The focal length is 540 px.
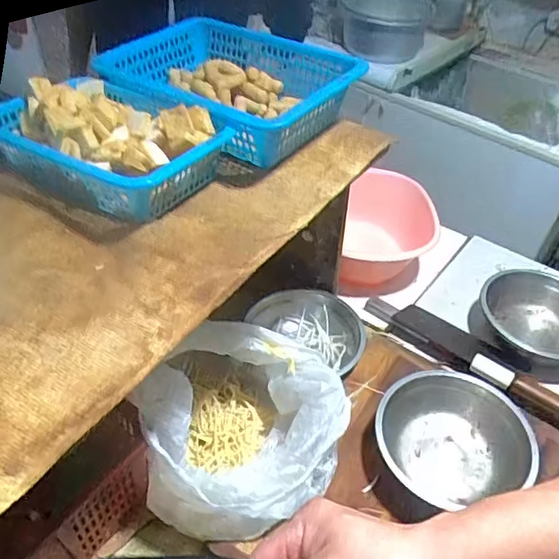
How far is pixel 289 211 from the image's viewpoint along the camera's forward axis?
541 millimetres

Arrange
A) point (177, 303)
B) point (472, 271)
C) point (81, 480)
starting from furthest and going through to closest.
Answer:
1. point (472, 271)
2. point (81, 480)
3. point (177, 303)

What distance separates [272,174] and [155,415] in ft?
0.928

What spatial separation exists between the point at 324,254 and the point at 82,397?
1.685ft

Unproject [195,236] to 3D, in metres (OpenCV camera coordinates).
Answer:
(-0.077, -0.039, 0.495)

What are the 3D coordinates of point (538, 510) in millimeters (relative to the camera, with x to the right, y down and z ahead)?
(149, 134, 310)

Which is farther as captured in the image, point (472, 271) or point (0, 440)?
point (472, 271)

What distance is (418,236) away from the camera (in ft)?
3.214

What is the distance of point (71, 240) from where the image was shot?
1.595ft

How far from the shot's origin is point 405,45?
159.3 cm

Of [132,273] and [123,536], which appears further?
[123,536]

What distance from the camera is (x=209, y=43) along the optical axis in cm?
77.5

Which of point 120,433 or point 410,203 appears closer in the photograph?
point 120,433

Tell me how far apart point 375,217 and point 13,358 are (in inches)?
29.34

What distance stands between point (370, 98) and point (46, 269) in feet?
3.803

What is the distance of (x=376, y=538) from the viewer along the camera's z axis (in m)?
0.322

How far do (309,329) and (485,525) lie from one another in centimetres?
54.9

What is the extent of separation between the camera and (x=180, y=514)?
602mm

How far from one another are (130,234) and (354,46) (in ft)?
4.817

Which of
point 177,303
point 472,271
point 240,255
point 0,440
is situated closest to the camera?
point 0,440

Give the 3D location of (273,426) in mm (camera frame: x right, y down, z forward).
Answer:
(-8, 192, 701)

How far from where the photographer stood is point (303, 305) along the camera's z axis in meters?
0.851

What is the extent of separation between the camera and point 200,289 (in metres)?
0.446
